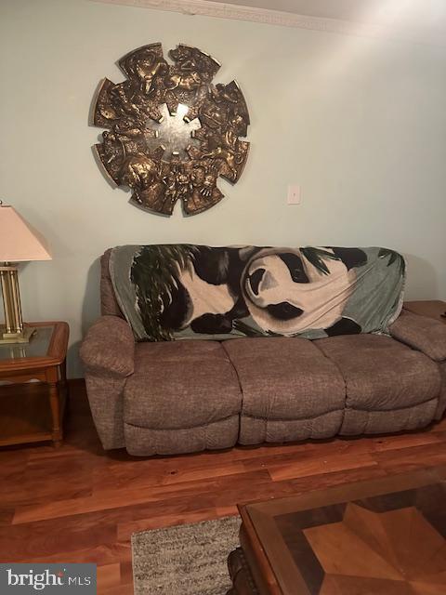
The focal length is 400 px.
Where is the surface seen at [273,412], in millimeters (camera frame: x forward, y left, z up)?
(1901, -242, -549)

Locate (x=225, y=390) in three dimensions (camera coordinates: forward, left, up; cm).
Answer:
(185, -1, -43)

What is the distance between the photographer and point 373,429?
2.09m

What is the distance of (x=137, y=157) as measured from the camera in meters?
2.37

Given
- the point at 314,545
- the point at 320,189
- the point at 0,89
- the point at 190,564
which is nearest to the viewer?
the point at 314,545

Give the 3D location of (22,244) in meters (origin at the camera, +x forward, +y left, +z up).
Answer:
(1.89, 0.95, 0.25)

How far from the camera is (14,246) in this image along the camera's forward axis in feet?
6.16

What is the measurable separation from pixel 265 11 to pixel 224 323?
6.13 ft

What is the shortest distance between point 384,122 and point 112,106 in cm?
180

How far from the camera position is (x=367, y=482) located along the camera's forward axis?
1233mm

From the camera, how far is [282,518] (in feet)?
3.58

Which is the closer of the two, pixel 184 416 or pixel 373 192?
pixel 184 416

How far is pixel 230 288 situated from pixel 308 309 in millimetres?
505

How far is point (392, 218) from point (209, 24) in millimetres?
1765

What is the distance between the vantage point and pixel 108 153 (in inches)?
91.7

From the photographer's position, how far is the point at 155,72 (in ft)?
7.55

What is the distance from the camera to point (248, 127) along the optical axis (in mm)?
2523

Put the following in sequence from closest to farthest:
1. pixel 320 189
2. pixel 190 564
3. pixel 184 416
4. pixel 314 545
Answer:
pixel 314 545, pixel 190 564, pixel 184 416, pixel 320 189

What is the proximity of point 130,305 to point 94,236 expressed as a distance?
0.55 meters

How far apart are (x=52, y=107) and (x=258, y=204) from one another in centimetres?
135

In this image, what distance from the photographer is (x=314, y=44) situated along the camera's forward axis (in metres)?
2.50

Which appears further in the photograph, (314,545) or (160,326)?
(160,326)
